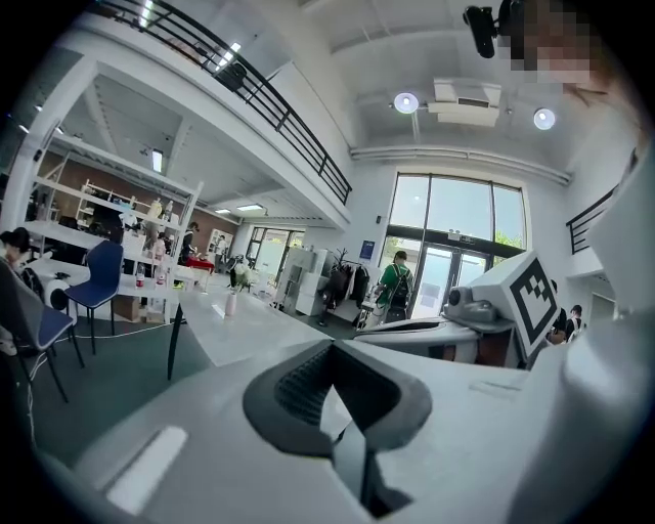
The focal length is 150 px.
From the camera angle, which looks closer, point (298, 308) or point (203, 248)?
point (298, 308)

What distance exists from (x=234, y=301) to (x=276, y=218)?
5.116m

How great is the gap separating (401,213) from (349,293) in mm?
2499

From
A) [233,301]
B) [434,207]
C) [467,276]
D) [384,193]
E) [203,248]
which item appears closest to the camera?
[233,301]

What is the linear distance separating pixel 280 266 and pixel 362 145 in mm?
4833

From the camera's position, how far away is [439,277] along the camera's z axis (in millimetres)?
3069

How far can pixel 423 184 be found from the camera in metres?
3.575

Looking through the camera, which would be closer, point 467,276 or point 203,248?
point 467,276

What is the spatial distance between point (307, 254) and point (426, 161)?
4.114 meters

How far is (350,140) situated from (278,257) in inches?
174.86

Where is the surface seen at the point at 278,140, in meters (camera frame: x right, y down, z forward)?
(-0.727, -1.792, 1.828)

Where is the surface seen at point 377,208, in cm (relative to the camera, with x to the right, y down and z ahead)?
(126.5, -148.8, 385.9)

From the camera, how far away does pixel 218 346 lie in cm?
48.7

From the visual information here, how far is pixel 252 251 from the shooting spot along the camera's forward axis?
5.531 meters

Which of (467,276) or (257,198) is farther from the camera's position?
(257,198)

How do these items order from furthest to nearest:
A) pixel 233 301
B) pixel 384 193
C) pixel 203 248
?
pixel 203 248, pixel 384 193, pixel 233 301

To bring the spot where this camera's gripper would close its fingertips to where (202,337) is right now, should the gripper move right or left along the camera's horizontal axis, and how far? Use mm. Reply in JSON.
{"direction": "left", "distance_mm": 524}

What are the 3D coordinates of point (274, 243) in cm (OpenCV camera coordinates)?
(-202.2, -79.5, 553.8)

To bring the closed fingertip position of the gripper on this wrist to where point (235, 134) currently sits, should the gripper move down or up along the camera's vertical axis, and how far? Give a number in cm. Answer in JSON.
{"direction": "up", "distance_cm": 166.7}

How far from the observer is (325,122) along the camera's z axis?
9.838 feet

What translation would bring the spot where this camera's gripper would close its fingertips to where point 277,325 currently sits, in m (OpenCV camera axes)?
(-0.322, 0.324, 0.774)

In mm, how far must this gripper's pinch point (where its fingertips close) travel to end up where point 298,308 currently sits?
3901

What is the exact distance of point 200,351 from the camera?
43.8 cm

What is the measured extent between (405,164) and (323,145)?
2307 millimetres

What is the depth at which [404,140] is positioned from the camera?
334.3 cm

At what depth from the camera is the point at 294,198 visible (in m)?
3.539

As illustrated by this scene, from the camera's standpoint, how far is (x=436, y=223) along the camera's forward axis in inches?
128.64
